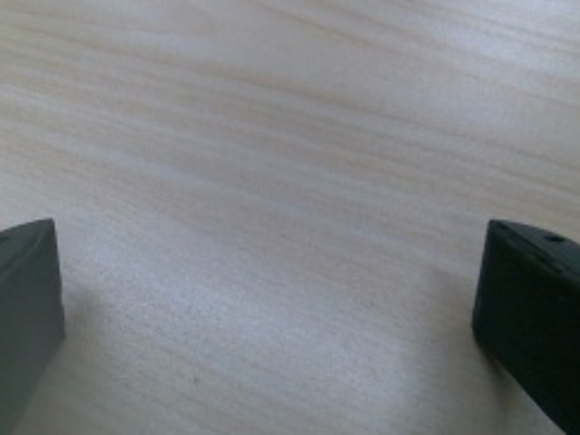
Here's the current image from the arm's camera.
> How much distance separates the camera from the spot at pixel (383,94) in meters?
0.137
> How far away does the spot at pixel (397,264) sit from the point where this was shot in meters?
0.114
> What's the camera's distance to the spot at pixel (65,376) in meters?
0.094
